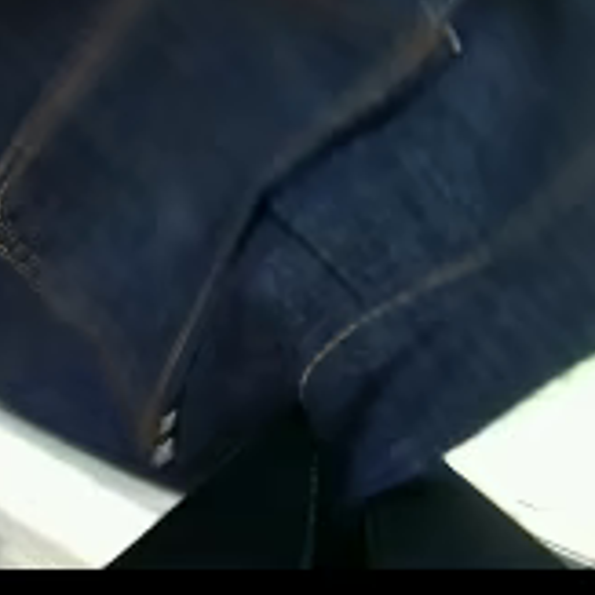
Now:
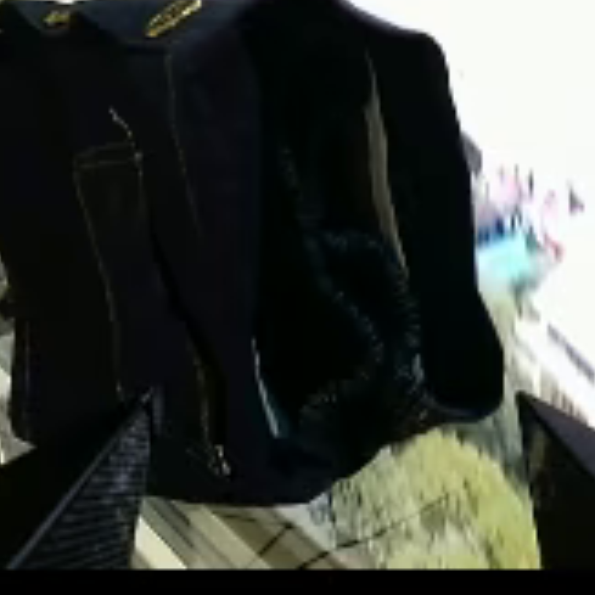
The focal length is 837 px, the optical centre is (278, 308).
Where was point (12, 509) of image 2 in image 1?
on the gripper
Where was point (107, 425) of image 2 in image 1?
on the gripper
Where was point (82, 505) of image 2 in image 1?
on the gripper
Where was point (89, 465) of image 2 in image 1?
on the gripper
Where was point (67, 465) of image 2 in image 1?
on the gripper
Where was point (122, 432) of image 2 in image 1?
on the gripper
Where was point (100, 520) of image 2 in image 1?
on the gripper
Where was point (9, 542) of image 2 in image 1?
on the gripper
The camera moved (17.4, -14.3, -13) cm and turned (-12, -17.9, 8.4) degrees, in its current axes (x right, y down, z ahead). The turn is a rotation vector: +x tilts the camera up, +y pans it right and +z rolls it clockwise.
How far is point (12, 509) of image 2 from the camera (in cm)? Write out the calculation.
Match in image 1: it moves with the camera, so can't triangulate
Depth by eye ≈ 11.6 cm
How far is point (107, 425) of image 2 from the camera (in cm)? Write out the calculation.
Match in image 1: it moves with the camera, so can't triangulate
Depth by eye ≈ 15.0 cm
